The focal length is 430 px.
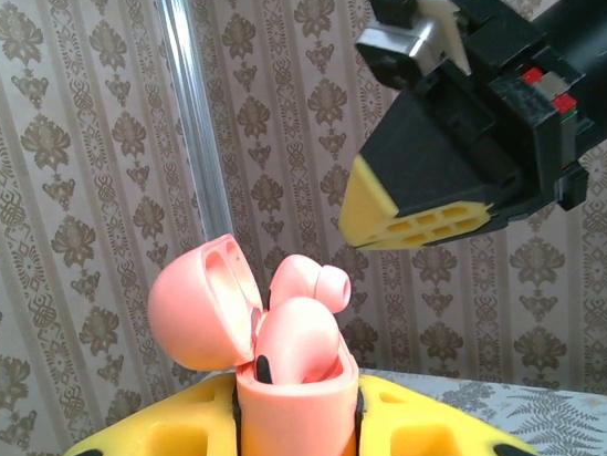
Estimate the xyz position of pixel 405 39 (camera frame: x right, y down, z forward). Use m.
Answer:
(0.049, -0.091, 0.211)

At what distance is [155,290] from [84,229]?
605 mm

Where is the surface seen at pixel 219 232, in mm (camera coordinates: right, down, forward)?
(-163, 10, 831)

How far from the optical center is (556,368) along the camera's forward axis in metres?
0.634

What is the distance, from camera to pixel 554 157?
153 millimetres

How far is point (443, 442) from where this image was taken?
6.6 cm

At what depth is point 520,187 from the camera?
0.174 meters

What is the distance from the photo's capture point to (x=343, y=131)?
2.271ft

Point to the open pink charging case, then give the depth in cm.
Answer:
(294, 413), 6.3 cm

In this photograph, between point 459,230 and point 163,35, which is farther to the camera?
point 163,35

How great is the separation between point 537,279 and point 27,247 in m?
0.688

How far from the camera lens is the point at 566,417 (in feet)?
1.709

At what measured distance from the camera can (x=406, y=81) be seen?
236 mm

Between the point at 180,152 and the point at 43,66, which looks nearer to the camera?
the point at 43,66

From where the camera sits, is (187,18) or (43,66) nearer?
(43,66)

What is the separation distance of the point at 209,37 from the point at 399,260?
1.658ft

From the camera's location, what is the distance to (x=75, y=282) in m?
0.582

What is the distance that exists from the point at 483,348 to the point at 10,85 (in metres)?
0.756
